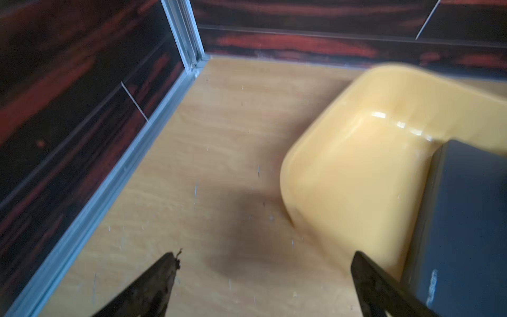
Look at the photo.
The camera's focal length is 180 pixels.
What's the distance from my viewpoint to the yellow storage box at (343, 169), in metres? Digits only.
Answer: 0.223
What's the distance from my viewpoint to the black case at (460, 219), in metres? Digits only.
Answer: 0.168
The black case at (460, 219), left or right of the fingertips, and how much, in metres? Digits only. Use signs: + is right.
Answer: 0.191
Estimate the left/right move needed to align the gripper with the yellow storage box at (343, 169). Measure in metres. Digits only. Use signs: + is right.
Answer: 0.105
